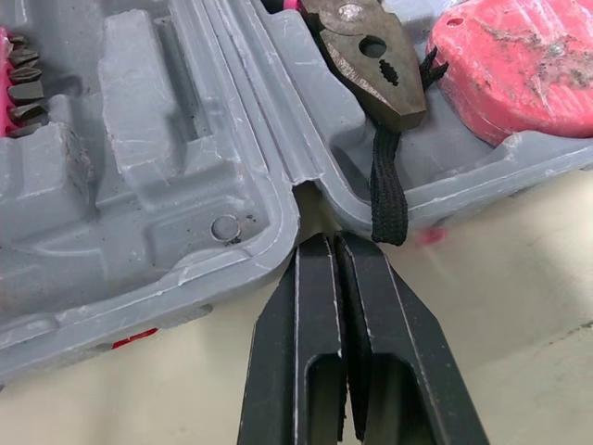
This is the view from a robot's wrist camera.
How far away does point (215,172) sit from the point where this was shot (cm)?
10 centimetres
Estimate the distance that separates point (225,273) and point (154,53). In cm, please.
8 centimetres
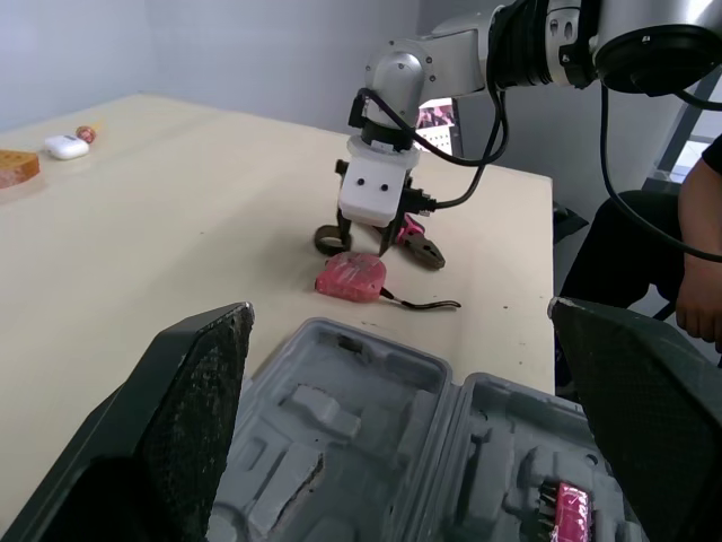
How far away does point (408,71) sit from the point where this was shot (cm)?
33 centimetres
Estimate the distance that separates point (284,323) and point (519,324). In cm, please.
20 centimetres
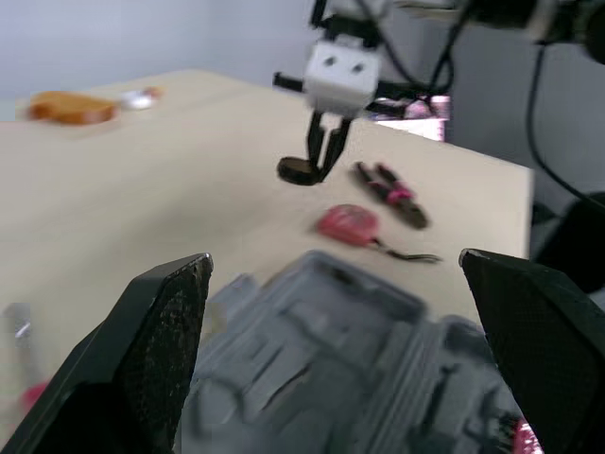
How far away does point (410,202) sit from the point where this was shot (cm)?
46 centimetres
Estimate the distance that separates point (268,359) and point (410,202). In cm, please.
28 centimetres
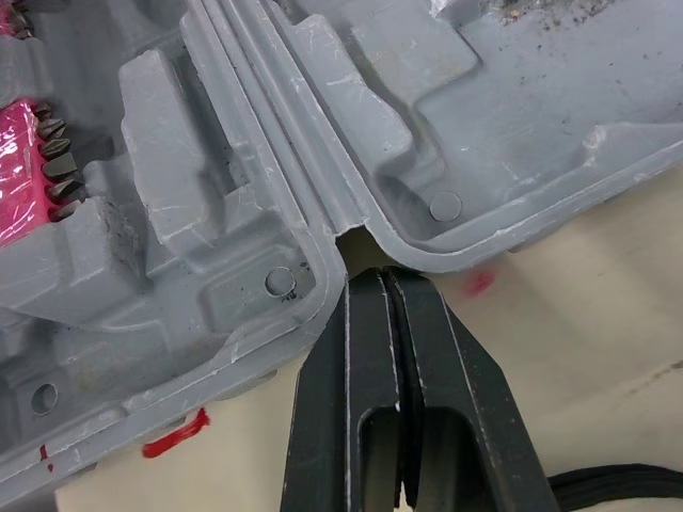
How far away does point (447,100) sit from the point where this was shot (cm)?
11 centimetres
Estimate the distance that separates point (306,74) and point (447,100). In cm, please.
4 centimetres
